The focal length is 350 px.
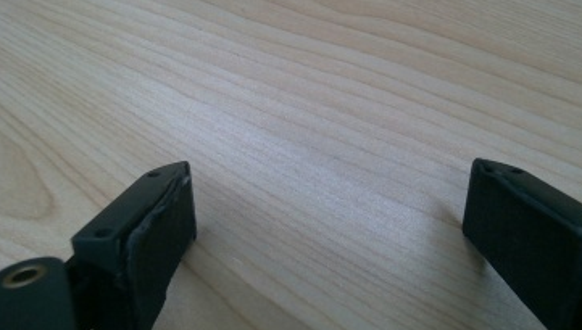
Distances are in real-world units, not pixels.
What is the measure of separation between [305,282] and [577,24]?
15.3 cm

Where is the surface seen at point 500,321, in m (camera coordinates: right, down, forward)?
(0.055, 0.041, 0.090)

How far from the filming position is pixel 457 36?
138mm

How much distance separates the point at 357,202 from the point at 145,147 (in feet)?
0.233

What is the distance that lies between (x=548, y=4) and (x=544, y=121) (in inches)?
2.60

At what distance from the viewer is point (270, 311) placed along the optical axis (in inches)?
3.68

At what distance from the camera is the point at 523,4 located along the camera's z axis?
0.479 ft

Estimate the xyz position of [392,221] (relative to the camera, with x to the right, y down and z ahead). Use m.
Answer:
(0.030, 0.017, 0.104)

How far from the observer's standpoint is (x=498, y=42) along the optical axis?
136mm

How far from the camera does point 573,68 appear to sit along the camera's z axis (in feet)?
0.423

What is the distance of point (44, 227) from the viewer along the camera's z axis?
0.105m

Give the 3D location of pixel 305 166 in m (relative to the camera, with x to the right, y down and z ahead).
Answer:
(0.005, 0.000, 0.113)

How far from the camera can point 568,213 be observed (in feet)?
0.197

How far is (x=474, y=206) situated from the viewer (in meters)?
0.083

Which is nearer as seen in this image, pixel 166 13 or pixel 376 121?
pixel 376 121

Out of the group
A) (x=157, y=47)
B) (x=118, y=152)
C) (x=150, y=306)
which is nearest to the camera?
(x=150, y=306)

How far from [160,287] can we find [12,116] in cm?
9.9

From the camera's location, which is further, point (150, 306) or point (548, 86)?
point (548, 86)

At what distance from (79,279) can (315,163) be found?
2.81 inches

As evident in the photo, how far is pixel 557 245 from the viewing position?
0.197ft

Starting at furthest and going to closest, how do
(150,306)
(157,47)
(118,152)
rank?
(157,47), (118,152), (150,306)

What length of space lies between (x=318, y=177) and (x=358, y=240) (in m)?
0.023
